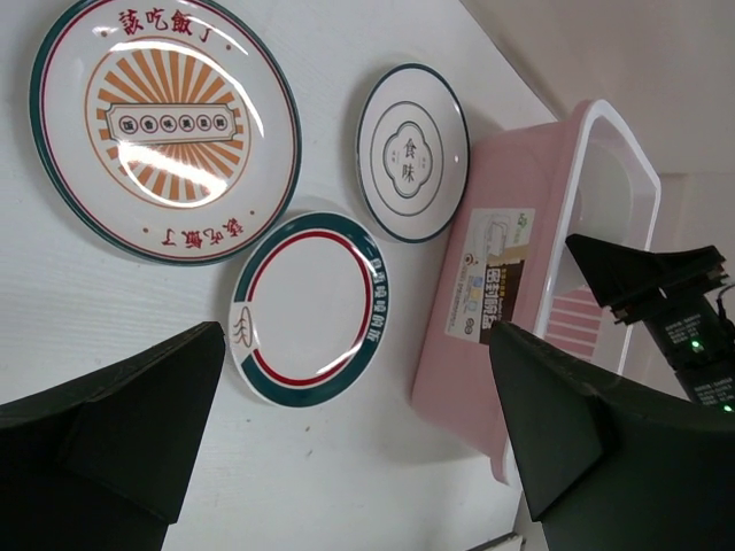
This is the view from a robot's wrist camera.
If the robot picked up the green-rimmed plate at pixel (308,308), which way would it have to carry it in the image to reach the grey-flower plate at pixel (411,152), down or up? -> up
Look at the sunburst plate at pixel (167,126): is the grey-flower plate at pixel (411,152) to its left or its right in the photo? -> right
Which way must the green-rimmed plate at pixel (308,308) move to reach the sunburst plate at pixel (167,126), left or right? -> left
For reaching the sunburst plate at pixel (167,126), does the green-rimmed plate at pixel (308,308) go up or down in the picture? -> up
If a person carried the sunburst plate at pixel (167,126) to the grey-flower plate at pixel (411,152), would they be moving it farther from the camera or closer to the camera? -> farther
